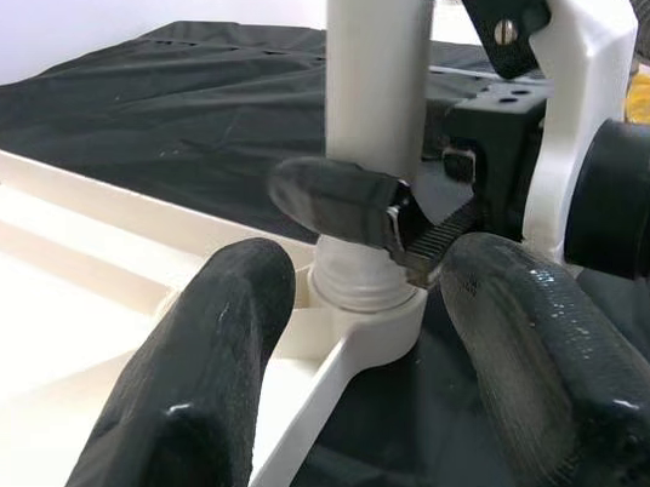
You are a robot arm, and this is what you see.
The 3D distance between the point at 503,223 and the point at 152,342 comes to 11.6 cm.
The 3D distance between the point at 408,371 and the point at 351,367 comes to 3.3 cm.
The 3D distance between the point at 62,257 and the point at 389,56 comes to 23.3 cm.
The point at 351,367 has a depth from the camera of 22.8 cm.
The distance between the lens and the point at 389,56 is 16.2 cm.
The point at 408,371 lies at roughly 24.3 cm from the camera.
The distance from the camera to the point at 503,223 comes out to 15.0 cm.
